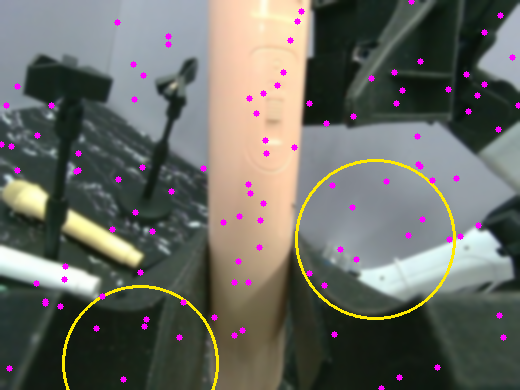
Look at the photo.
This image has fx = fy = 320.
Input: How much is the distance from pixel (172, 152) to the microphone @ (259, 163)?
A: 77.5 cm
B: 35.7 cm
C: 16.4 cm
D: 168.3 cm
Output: A
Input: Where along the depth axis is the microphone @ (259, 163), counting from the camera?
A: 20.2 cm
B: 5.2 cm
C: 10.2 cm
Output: C
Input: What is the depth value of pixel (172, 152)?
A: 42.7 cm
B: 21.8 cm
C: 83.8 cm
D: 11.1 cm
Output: C
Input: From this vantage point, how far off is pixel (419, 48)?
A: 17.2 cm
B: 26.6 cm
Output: A
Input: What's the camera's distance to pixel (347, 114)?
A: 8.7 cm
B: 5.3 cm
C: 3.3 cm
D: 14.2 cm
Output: D
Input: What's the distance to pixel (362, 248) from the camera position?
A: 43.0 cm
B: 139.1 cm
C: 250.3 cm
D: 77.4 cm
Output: D
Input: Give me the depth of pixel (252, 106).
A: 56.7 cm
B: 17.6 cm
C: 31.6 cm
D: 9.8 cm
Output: D
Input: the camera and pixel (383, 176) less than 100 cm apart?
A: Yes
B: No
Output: A
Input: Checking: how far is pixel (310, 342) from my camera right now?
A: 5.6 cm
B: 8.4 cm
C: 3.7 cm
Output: B
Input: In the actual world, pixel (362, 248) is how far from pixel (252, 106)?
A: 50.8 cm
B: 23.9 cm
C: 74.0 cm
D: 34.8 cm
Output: C
